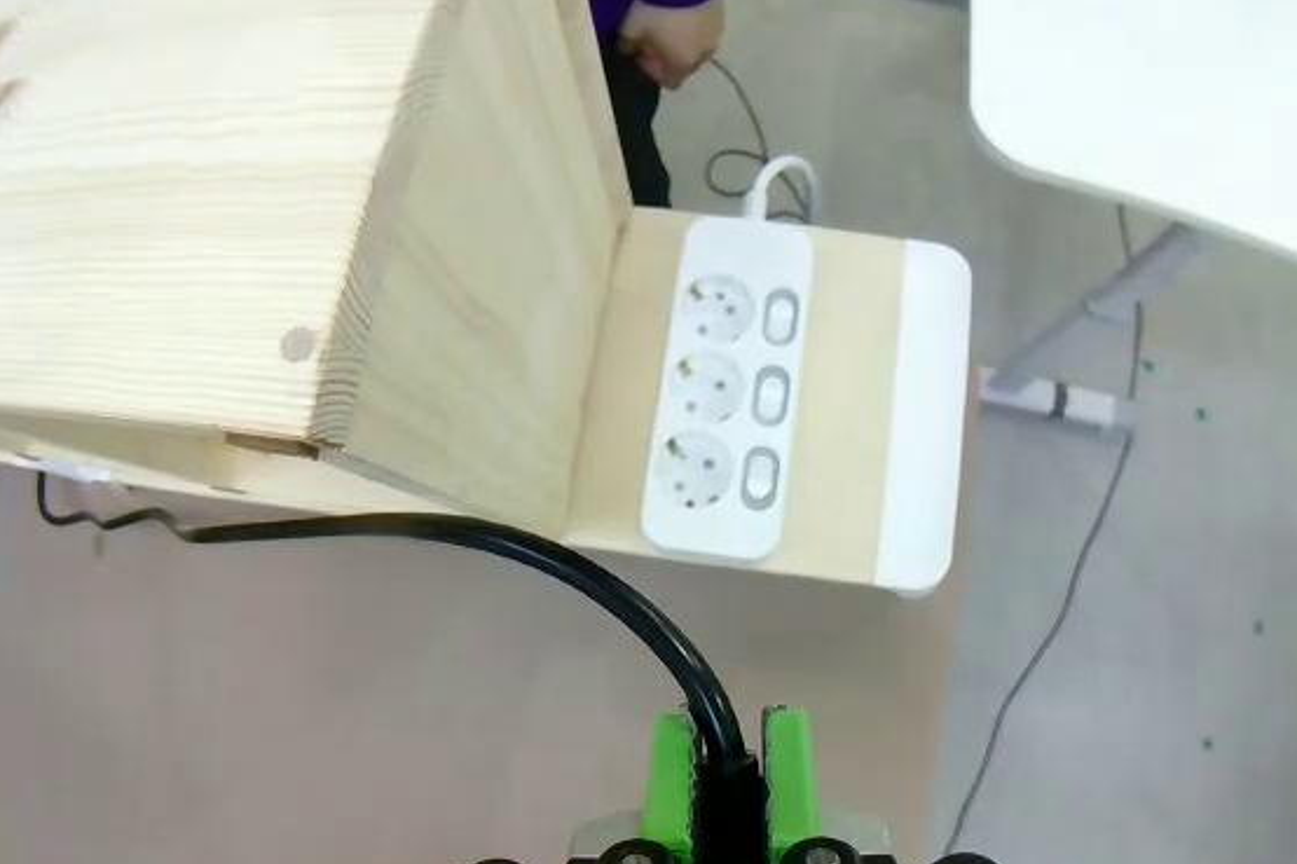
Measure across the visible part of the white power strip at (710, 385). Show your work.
Physical size ≈ 6.9 cm
Edge pixels: (661, 378), (797, 399)
Apparent size = sqrt((797 - 661)^2 + (399 - 378)^2) = 138 px
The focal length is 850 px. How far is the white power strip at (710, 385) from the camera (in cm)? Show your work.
Distance from the camera = focal length * physical size / apparent size = 850 * 6.9 / 138 = 42.5 cm
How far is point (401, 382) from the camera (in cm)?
20.5
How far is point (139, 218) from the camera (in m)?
0.165
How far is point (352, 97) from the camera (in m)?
0.166
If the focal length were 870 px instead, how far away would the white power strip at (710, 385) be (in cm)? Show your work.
Distance from the camera = focal length * physical size / apparent size = 870 * 6.9 / 138 = 43.5 cm
